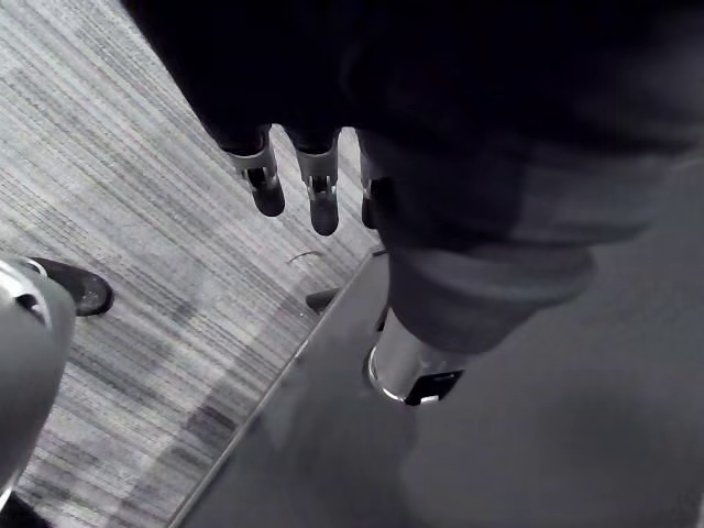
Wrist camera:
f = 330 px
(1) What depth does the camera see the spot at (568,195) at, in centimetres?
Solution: Depth: 6.0 centimetres.
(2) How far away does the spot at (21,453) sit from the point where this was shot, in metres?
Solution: About 0.175 metres from the camera.
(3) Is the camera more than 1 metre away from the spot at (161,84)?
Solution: No
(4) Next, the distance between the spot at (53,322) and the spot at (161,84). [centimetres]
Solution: Estimated: 44.7 centimetres.
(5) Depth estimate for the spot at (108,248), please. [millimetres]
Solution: Estimated at 476 millimetres.
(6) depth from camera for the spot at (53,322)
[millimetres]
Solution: 212 millimetres, roughly.
